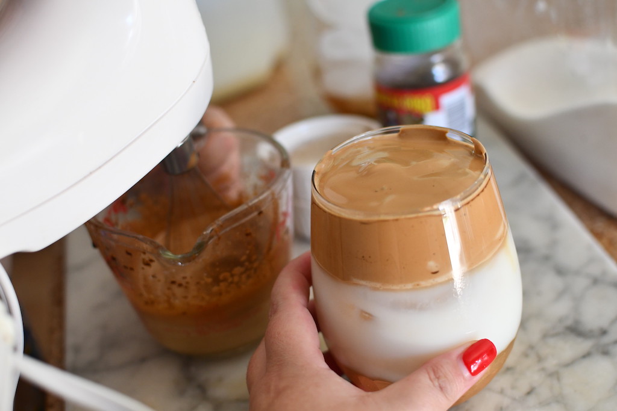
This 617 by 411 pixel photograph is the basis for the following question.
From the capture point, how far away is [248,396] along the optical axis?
1.41 feet

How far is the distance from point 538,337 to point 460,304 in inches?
6.8

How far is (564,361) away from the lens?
41cm

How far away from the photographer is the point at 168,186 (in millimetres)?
494

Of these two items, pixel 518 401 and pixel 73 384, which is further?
pixel 518 401

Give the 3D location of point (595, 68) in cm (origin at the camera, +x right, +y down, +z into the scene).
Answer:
(31, -15, 63)

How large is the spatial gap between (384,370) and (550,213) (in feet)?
1.05

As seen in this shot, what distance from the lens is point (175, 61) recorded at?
0.33 metres

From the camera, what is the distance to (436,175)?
303 millimetres

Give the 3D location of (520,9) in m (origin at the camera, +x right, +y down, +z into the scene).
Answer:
(0.29, -0.26, 0.79)

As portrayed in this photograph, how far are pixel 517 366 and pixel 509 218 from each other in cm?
20

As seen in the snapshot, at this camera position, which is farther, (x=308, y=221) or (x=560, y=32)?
(x=560, y=32)

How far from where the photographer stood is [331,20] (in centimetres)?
82

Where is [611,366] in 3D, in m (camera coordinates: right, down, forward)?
(0.21, 0.11, 0.40)

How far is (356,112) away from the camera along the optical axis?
78cm

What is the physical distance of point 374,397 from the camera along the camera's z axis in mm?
296

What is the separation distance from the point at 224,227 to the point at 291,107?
0.51 m

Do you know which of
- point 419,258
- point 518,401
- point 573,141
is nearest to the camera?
point 419,258

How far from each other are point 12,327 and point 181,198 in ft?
0.69

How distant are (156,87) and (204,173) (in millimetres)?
213

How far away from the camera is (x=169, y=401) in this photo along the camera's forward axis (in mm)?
441

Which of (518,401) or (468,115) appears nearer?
(518,401)

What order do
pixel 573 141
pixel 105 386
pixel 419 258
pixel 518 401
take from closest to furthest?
pixel 419 258 → pixel 518 401 → pixel 105 386 → pixel 573 141
